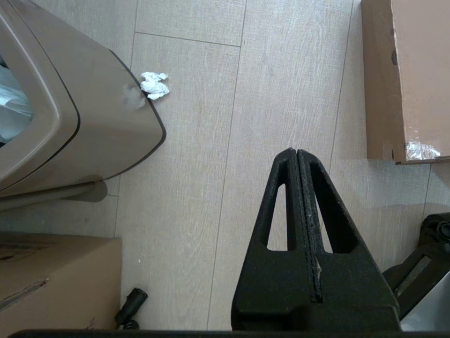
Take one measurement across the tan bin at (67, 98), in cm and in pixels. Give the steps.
True span: about 22.8 cm
Edge pixels: (67, 24), (67, 185)
Span in pixels = 185 - 24 = 161 px
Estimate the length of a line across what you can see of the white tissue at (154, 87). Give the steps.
True span: about 5.3 cm
Edge pixels: (154, 72), (154, 99)
Span in pixels = 99 - 72 = 27 px
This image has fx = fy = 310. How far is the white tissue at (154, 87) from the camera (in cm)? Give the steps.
Distance = focal length * true span / span in pixels = 310 * 5.3 / 27 = 60.9 cm
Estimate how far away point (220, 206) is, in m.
0.653
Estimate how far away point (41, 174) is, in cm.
35.4
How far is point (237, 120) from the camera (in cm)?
63.3
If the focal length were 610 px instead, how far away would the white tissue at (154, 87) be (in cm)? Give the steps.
Distance = focal length * true span / span in pixels = 610 * 5.3 / 27 = 119.7 cm
